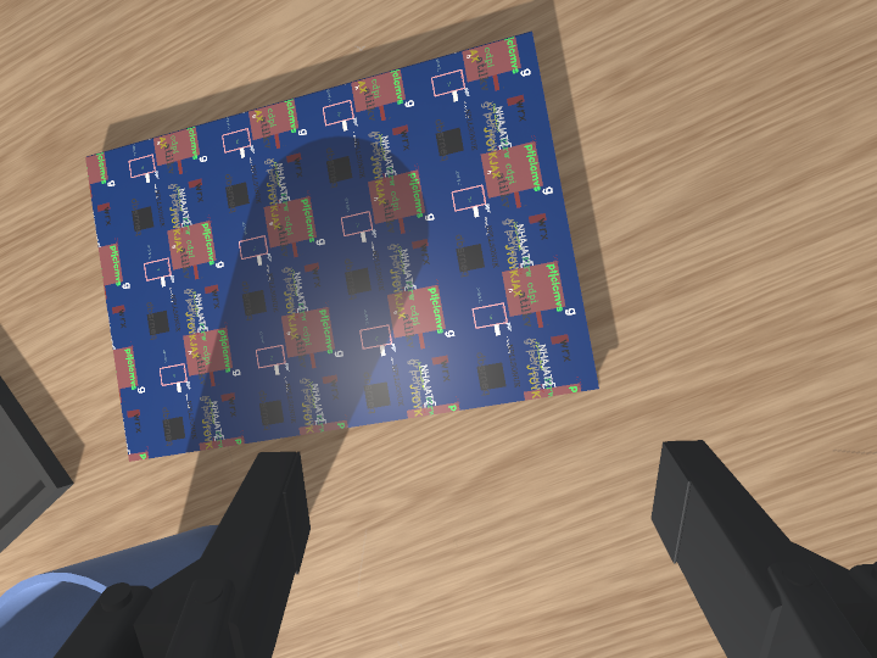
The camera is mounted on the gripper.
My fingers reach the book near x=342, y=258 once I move 5.3 cm to the left, 1.3 cm up and 15.1 cm forward.
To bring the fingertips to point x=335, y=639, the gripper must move 5.9 cm to the left, 15.9 cm down and 8.6 cm forward.
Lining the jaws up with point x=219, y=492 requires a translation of 11.9 cm to the left and 10.3 cm down.
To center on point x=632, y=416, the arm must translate right.
